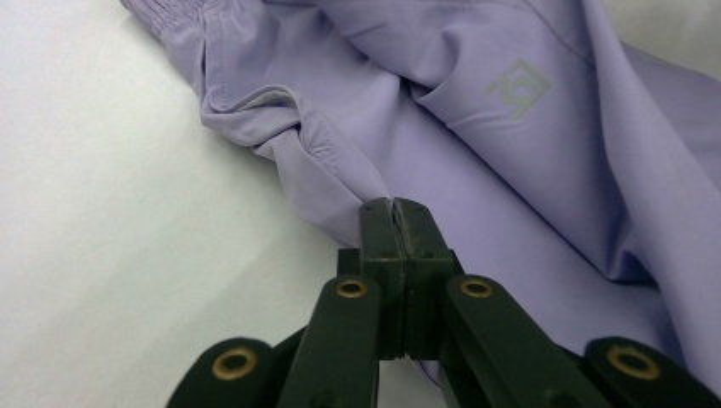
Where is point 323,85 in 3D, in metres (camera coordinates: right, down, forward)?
(-0.016, -0.052, 0.161)

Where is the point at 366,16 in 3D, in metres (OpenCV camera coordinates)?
(0.003, -0.083, 0.162)

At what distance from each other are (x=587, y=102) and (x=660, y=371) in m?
0.130

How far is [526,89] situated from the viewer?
152 millimetres

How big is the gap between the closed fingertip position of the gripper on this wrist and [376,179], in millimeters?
18

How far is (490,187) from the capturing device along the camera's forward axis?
14.7cm

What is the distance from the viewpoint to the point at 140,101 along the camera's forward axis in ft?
0.523

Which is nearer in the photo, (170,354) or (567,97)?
(170,354)

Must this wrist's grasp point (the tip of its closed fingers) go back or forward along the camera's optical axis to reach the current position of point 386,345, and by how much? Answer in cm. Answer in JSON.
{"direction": "back", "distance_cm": 3.2}

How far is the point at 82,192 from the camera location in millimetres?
138

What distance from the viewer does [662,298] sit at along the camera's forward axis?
0.121 m

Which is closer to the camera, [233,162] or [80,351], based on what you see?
[80,351]

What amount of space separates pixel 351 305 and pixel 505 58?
0.449 ft

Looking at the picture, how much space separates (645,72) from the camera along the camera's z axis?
0.177 m

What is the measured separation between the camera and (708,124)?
16.1cm

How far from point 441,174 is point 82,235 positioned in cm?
13.4

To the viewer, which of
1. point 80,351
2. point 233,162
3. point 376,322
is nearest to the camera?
point 376,322

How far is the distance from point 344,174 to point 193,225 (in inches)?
2.42

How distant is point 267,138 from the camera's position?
0.439 ft

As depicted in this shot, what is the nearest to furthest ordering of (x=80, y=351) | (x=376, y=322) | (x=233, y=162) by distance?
(x=376, y=322) → (x=80, y=351) → (x=233, y=162)

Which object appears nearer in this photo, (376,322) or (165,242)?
(376,322)

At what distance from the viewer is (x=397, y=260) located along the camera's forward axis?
3.10 inches

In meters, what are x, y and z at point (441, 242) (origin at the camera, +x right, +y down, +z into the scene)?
(0.019, 0.009, 0.084)

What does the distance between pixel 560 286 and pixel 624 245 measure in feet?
0.089

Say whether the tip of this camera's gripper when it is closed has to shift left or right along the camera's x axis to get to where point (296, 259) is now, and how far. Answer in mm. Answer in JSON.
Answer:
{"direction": "left", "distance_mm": 32}

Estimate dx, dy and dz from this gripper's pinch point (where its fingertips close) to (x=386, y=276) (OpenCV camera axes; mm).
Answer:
(-4, 8, -35)

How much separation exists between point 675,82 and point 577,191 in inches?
3.76
